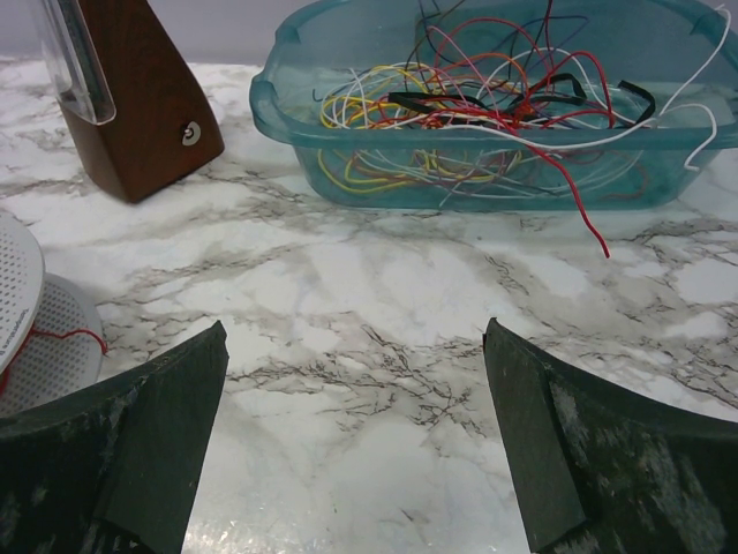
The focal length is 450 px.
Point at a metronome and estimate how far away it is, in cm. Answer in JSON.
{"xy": [136, 112], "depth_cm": 34.7}
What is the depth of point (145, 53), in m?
0.34
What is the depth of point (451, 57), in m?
0.45
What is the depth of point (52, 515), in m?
0.07
